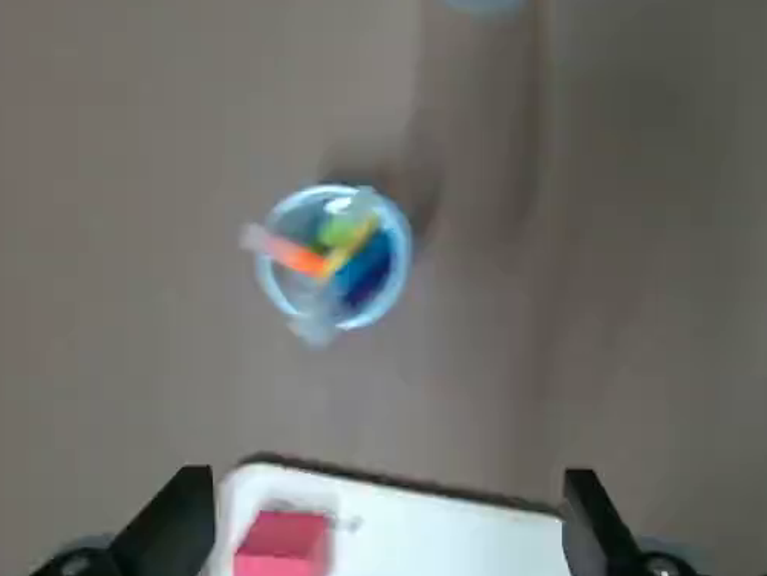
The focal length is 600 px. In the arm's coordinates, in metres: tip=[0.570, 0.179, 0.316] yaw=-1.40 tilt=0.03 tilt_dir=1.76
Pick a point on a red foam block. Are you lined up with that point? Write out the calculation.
Red foam block: at (283, 553)
Going straight down, the gripper lands at: (433, 300)
Error right in the image: about -0.111 m
Error up in the image: about -0.185 m
Image right, in the arm's axes = (cos(yaw), sin(yaw)) = (cos(-1.40), sin(-1.40)) = (0.170, -0.985)
Image up, in the arm's axes = (-sin(yaw), cos(yaw)) = (0.985, 0.170)
Move = error right * image right + error up * image up = -0.111 * (0.170, -0.985) + (-0.185) * (0.985, 0.170) = (-0.201, 0.078) m
Target = tip + move = (0.570, 0.179) + (-0.201, 0.078) = (0.369, 0.257) m
Distance to move = sqrt((-0.201)^2 + 0.078^2) = 0.216 m
Lined up (within 0.02 m)? 0.216 >= 0.02, so no
